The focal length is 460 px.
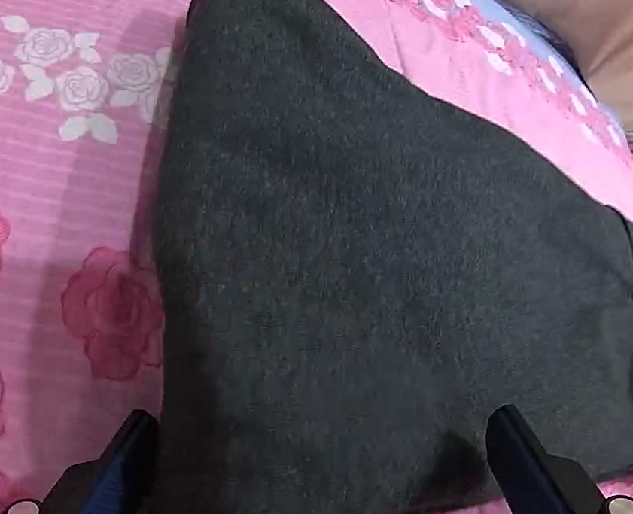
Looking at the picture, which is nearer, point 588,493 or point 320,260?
point 588,493

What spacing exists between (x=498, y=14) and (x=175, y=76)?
1.609 ft

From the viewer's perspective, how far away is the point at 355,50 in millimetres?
188

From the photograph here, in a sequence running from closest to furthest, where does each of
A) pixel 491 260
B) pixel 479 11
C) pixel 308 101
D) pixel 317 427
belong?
pixel 317 427
pixel 308 101
pixel 491 260
pixel 479 11

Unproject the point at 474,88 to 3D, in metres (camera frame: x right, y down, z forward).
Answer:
(0.127, -0.139, 0.348)

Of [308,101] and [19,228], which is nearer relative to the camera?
[19,228]

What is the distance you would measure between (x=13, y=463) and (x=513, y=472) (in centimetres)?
12.4

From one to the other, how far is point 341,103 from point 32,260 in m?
0.120

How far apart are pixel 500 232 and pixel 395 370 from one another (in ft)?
0.318

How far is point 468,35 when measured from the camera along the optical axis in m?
0.408

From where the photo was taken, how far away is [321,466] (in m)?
0.103

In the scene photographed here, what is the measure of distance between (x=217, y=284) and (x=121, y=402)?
1.65 inches

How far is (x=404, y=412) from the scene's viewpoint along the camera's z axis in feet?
0.410

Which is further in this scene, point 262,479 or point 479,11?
point 479,11

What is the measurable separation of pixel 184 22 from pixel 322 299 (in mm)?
157

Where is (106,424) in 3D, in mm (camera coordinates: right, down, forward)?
(-55, 43, 107)

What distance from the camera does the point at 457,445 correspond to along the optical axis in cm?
13.1

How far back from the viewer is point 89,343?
0.115 metres

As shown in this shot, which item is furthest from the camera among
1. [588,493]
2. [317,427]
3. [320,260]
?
[320,260]

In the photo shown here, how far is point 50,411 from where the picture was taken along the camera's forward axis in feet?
0.329

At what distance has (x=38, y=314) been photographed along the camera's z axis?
0.360 feet

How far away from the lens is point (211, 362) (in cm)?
10.1

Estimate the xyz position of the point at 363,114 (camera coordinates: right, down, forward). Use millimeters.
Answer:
(18, -56, 175)
